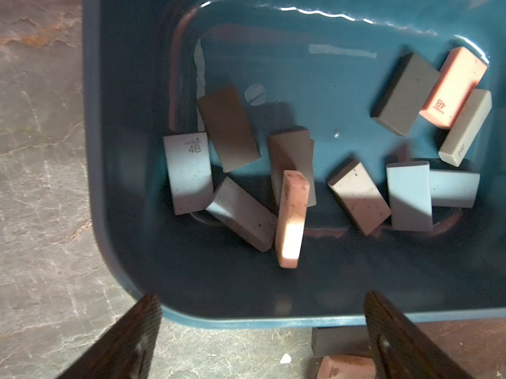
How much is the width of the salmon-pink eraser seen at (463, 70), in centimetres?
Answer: 2.4 cm
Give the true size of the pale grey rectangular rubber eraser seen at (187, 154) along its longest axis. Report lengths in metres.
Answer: 0.044 m
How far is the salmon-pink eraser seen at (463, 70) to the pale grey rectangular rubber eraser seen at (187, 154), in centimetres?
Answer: 18.4 cm
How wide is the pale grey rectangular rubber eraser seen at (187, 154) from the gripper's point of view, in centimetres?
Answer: 2.4 cm
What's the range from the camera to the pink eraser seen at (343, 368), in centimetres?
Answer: 19.1 cm
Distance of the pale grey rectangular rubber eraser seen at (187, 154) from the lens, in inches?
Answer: 5.5 in
